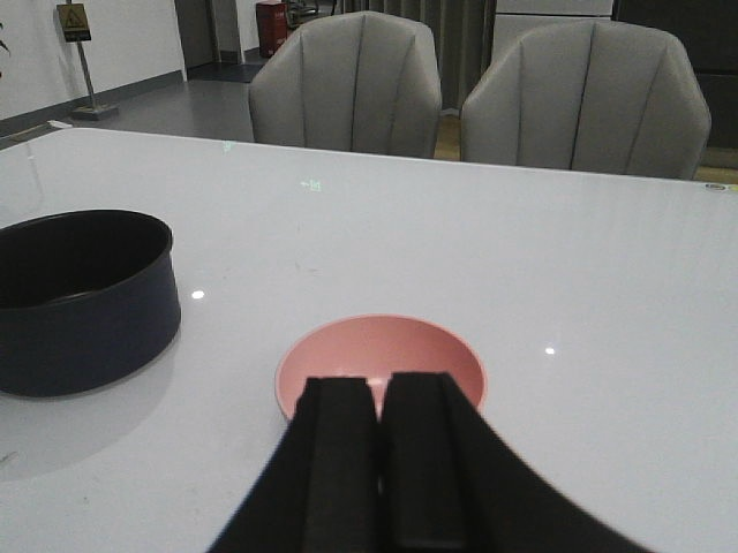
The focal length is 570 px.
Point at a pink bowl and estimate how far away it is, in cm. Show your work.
Pixel: (379, 350)
Edges: (276, 368), (480, 360)
Size in pixels = sqrt((480 - 276)^2 + (368 - 360)^2) = 204 px
Real size ≈ 13.9 cm
Distance from the camera = focal length * real size / size in pixels = 570 * 13.9 / 204 = 38.8 cm
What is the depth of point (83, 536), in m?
0.330
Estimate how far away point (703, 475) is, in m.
0.366
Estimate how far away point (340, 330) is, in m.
0.419
